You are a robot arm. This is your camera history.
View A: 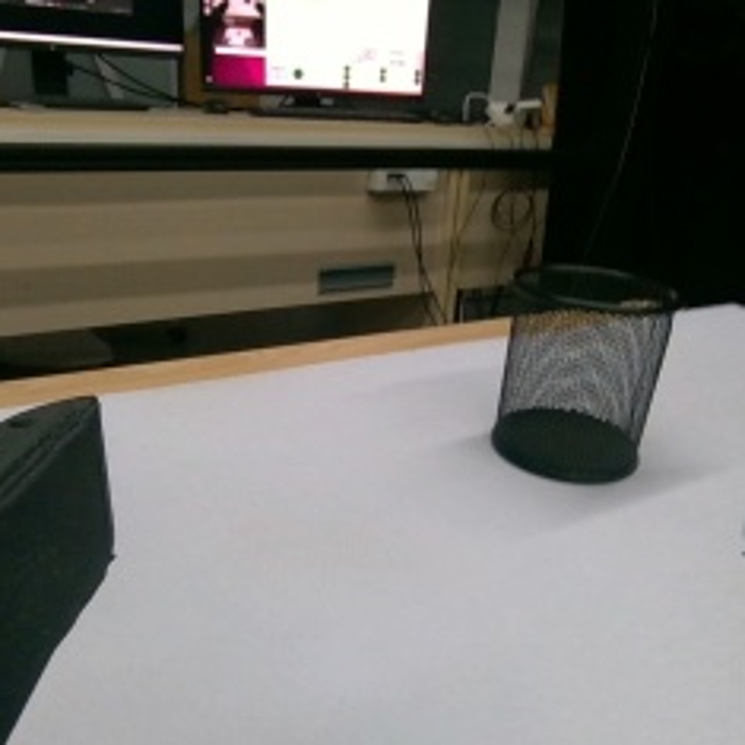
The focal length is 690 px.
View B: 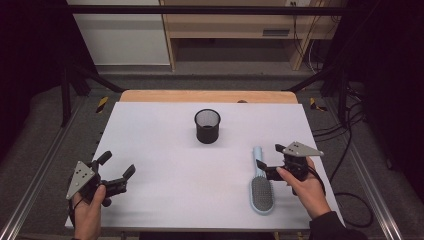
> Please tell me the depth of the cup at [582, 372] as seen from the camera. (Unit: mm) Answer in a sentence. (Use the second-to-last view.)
That's 343 millimeters.
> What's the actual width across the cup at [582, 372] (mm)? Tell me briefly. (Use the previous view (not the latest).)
Roughly 77 millimeters.
